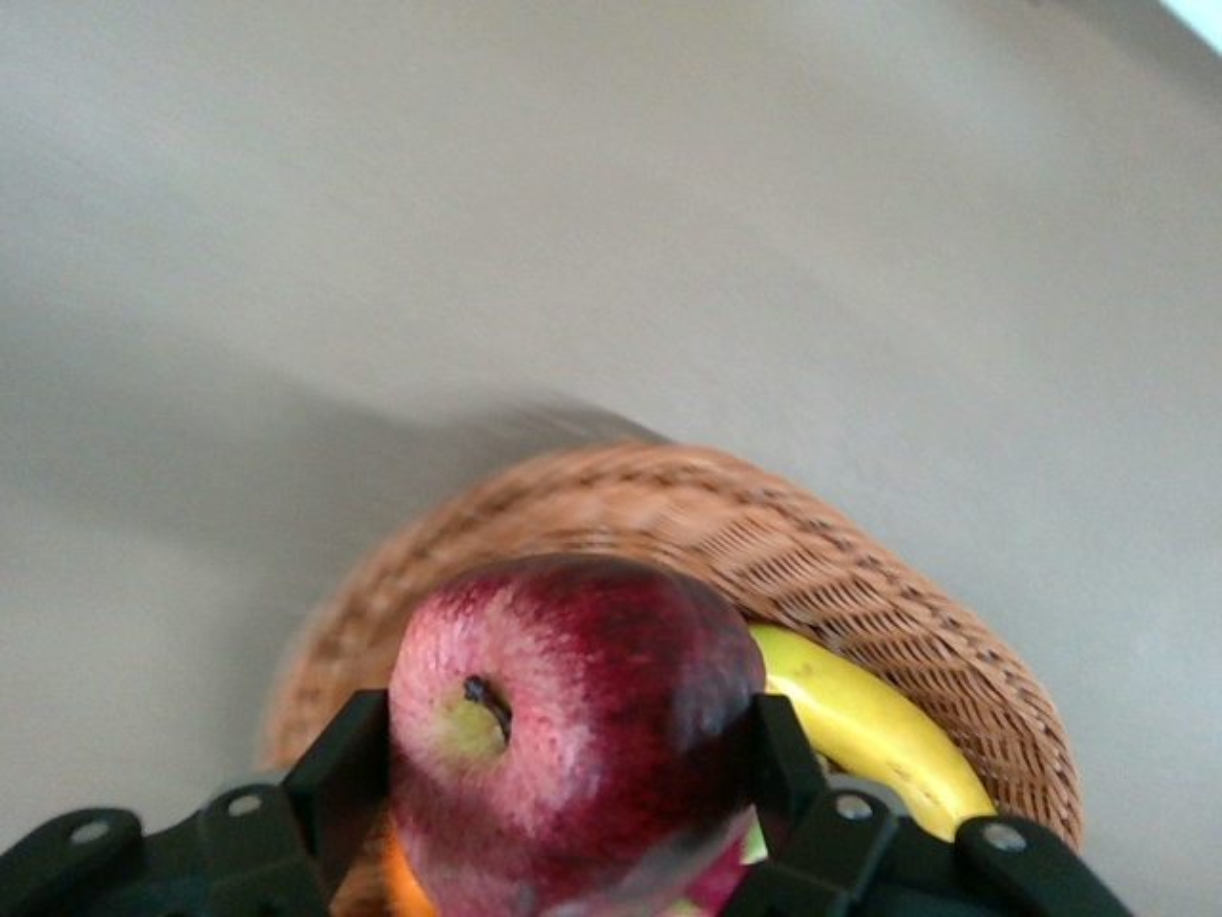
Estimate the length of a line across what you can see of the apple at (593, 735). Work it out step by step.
Physical size: about 6.5 cm
Opposite edges: (390, 735), (749, 735)
Size in pixels = 749 - 390 = 359 px
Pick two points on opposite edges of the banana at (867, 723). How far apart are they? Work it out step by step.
Physical size: about 3.7 cm
Opposite edges: (838, 764), (892, 690)
Size in pixels = sqrt((892 - 838)^2 + (764 - 690)^2) = 92 px
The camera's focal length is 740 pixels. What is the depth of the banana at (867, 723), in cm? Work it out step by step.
Depth = focal length * physical size / size in pixels = 740 * 3.7 / 92 = 29.8 cm
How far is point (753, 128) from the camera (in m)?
0.297
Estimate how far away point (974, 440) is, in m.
0.345
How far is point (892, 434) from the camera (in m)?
0.334
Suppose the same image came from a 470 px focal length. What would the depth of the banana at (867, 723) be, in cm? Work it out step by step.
Depth = focal length * physical size / size in pixels = 470 * 3.7 / 92 = 18.9 cm
